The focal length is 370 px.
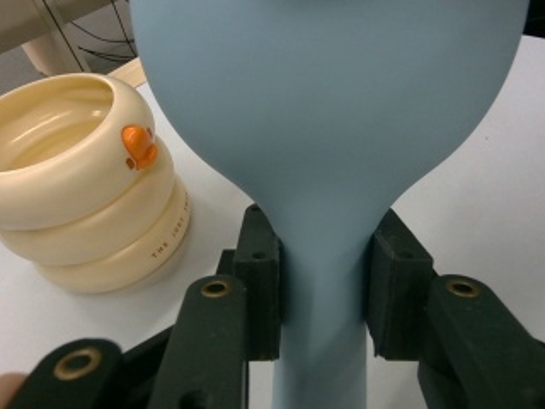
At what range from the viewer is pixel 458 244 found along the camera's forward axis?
22.5 centimetres

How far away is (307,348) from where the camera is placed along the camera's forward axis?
86mm

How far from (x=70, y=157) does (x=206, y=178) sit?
0.127 metres

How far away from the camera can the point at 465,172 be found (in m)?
0.259

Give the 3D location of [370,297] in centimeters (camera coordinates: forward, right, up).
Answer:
(8.7, 2.3, -2.2)

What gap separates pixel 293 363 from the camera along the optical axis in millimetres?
87

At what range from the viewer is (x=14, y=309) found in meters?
0.240

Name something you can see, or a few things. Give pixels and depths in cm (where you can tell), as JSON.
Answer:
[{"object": "cream cup", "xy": [70, 186], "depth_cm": 17.0}, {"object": "hairbrush", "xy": [324, 103]}]

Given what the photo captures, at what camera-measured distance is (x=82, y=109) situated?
23.1 cm

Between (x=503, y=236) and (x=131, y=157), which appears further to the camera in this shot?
(x=503, y=236)

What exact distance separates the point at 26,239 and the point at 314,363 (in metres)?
0.173

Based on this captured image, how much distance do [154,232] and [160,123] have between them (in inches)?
5.99

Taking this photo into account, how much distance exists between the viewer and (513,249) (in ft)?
0.715

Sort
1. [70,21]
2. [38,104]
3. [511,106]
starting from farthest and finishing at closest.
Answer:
[70,21]
[511,106]
[38,104]

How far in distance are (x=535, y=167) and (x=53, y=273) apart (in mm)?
322

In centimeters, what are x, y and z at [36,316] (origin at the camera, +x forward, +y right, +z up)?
(23.5, -14.7, -7.0)

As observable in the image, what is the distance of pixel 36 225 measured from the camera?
181 millimetres

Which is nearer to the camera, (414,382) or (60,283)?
(414,382)
